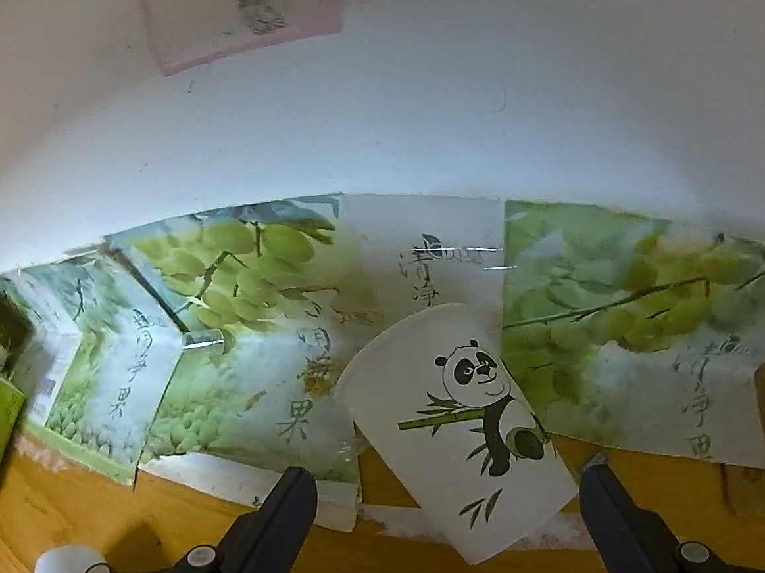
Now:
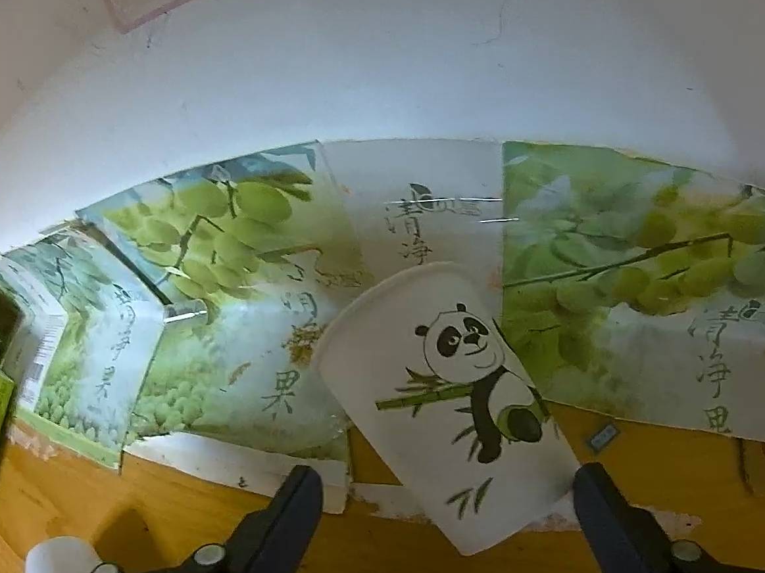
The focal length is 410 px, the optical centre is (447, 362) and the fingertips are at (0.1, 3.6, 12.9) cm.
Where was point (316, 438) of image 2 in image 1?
[328, 462]
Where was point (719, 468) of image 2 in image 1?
[702, 492]
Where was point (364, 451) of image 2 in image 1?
[375, 474]
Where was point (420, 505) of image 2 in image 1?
[430, 521]
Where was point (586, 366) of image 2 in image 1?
[578, 399]
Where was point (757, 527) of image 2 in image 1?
[740, 546]
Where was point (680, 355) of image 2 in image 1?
[665, 388]
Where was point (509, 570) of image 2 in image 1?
out of view
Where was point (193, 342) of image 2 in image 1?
[210, 368]
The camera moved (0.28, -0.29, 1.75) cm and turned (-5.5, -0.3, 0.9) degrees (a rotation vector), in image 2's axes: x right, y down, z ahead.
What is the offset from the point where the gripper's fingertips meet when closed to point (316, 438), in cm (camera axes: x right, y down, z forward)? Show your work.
In image 1: (328, 462)
Lens distortion: small
Without the rotation = (328, 462) rotated by (5.5, 0.3, -0.9) degrees = (334, 423)
Disparity in x = 334 - 316 = 18 px
Pixels from centre = 334 - 447 = -113 px
Depth = (focal length × move right - pixels from centre × move ahead) / disparity = (410 × 0.28 - (-113) × 1.75) / 18 = (114.8 - (-197.75)) / 18 = 312.55 / 18 = 17.4 cm
Right of the camera ≈ -5.8 cm
Down from the camera ≈ 3.4 cm
From the fingertips = (right, down, depth) - fingertips = (-5.8, 3.4, 17.4) - (0.1, 3.6, 12.9) = (-5.9, -0.2, 4.5) cm
Between the fingers? no
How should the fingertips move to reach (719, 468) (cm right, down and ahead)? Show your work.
In image 1: (702, 492)
Lens distortion: too large to triangulate
Depth by eye ≈ 15.4 cm
Right of the camera ≈ 12.6 cm
Down from the camera ≈ 4.9 cm
From the fingertips = (right, down, depth) - fingertips = (12.6, 4.9, 15.4) - (0.1, 3.6, 12.9) = (12.5, 1.3, 2.5) cm
Between the fingers? no
